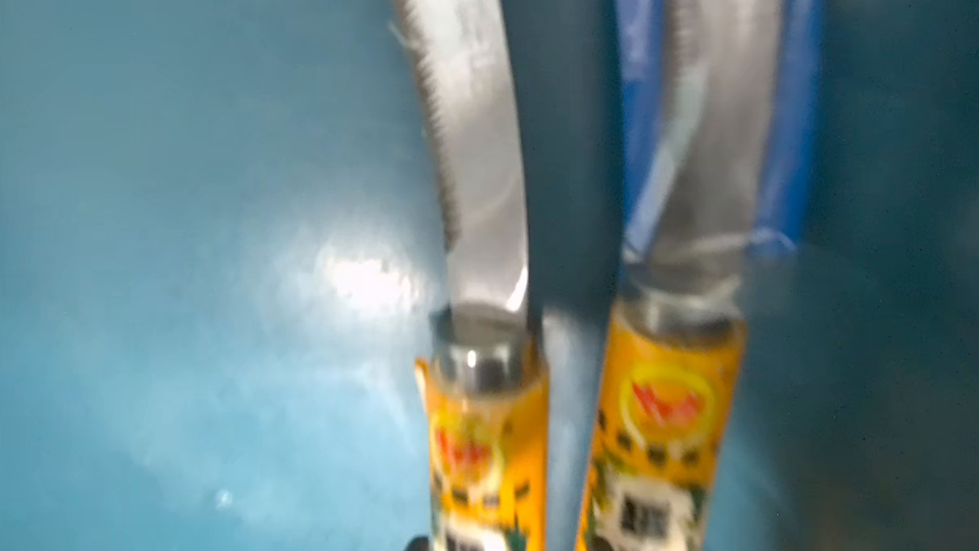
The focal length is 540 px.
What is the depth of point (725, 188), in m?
0.08
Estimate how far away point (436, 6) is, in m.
0.07
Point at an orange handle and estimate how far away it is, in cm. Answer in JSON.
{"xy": [488, 430], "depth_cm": 8.5}
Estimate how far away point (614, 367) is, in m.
0.09
